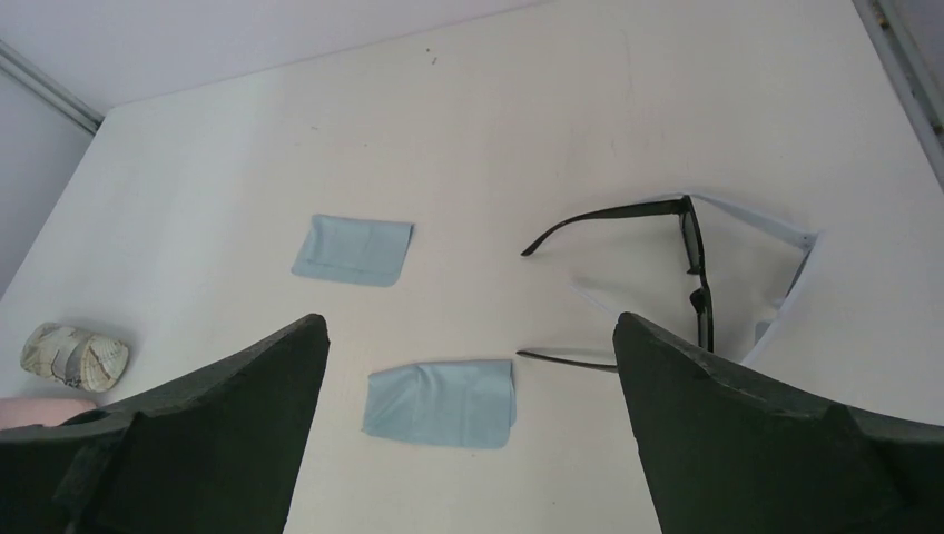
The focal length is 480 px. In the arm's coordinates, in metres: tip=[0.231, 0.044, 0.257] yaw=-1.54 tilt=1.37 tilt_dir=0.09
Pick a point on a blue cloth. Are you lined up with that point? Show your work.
Blue cloth: at (438, 403)
Spot straight below the gripper: (572, 434)
Gap right in the image ≈ -0.112 m
Gap up in the image ≈ 0.031 m
Image right, in the arm's axes = (cos(yaw), sin(yaw)) = (cos(-1.54), sin(-1.54)) = (0.031, -1.000)
Image up, in the arm's axes = (-sin(yaw), cos(yaw)) = (1.000, 0.031)
Move = gap right × image right + gap up × image up = -0.112 × (0.031, -1.000) + 0.031 × (1.000, 0.031) = (0.028, 0.113) m
Target = tip + move = (0.231, 0.044) + (0.028, 0.113) = (0.259, 0.157) m
Length of the move = √(0.028² + 0.113²) = 0.116 m
Lined up (within 0.02 m)? 0.116 ≥ 0.02, so no
